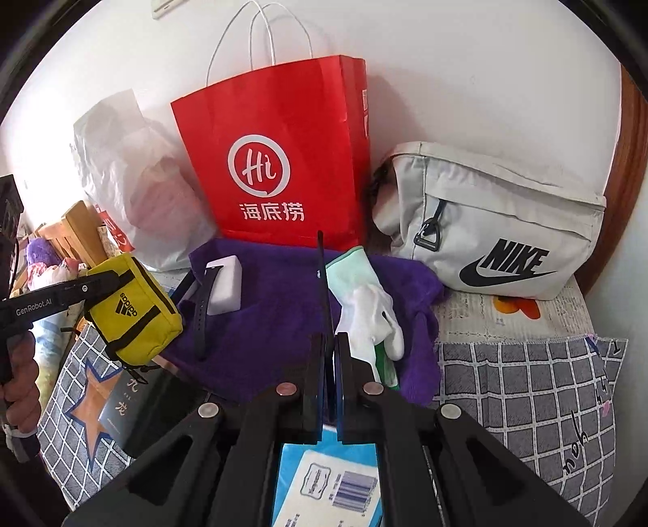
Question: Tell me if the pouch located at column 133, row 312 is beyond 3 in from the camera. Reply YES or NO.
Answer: YES

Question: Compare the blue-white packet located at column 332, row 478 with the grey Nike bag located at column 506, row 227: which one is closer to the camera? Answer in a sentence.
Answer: Looking at the blue-white packet located at column 332, row 478 and the grey Nike bag located at column 506, row 227, what sits nearer the lens is the blue-white packet.

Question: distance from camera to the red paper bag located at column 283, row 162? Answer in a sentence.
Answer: In this image, the depth of the red paper bag located at column 283, row 162 is roughly 25.8 cm.

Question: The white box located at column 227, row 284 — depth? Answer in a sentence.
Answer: Looking through the camera, the white box located at column 227, row 284 is about 31.0 cm away.

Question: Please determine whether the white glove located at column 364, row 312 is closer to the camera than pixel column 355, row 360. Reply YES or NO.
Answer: NO

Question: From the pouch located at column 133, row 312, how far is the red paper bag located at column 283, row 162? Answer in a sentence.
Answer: As the crow flies, the pouch located at column 133, row 312 to the red paper bag located at column 283, row 162 is 21.8 cm.

